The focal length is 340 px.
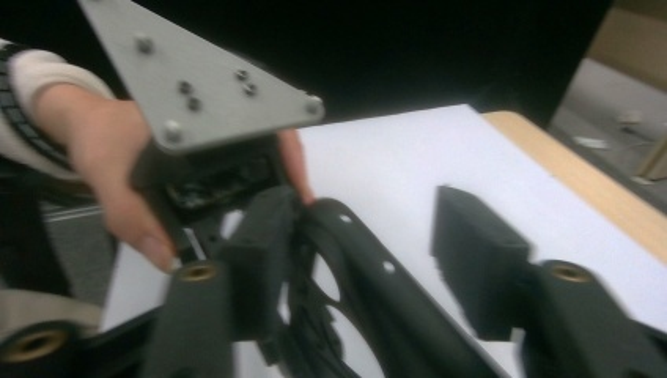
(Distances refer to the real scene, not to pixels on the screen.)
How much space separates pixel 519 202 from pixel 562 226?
1.87 inches

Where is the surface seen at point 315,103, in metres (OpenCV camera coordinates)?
(-0.007, -0.034, 0.135)

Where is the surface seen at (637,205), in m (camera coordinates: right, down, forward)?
(0.369, 0.019, 0.412)

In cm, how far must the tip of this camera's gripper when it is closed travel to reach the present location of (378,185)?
29.9

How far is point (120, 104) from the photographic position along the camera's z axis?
176 millimetres

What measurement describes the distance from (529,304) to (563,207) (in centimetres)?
38.7

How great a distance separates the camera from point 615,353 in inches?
1.78

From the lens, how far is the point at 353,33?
3.775ft

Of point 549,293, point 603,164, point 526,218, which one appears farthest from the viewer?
point 603,164

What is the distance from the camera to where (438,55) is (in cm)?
136.6

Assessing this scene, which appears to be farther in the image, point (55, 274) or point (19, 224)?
point (55, 274)

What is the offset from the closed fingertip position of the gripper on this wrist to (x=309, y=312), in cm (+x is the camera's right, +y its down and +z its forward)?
(-2.0, 4.8, 3.8)

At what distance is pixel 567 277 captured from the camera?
61 millimetres

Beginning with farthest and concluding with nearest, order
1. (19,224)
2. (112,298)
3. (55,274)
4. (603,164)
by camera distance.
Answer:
1. (603,164)
2. (55,274)
3. (19,224)
4. (112,298)

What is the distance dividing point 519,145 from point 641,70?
1374mm

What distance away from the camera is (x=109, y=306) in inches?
11.37

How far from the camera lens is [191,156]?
0.485ft

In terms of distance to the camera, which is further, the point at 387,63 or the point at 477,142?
the point at 387,63

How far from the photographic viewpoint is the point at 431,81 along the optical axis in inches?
56.47

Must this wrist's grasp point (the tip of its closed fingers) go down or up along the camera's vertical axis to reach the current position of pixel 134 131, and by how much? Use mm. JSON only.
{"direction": "up", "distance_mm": 34}

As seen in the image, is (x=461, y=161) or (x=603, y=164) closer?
(x=461, y=161)

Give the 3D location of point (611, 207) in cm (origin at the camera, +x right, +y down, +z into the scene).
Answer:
(33.4, 2.1, 40.9)

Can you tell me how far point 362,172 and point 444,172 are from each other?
10.2 centimetres

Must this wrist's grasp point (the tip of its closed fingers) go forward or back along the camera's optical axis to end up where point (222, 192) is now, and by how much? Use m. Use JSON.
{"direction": "forward", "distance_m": 0.049}

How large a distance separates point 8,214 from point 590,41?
1550 millimetres

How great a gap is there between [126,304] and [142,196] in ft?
0.63

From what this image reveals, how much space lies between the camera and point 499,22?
1318 mm
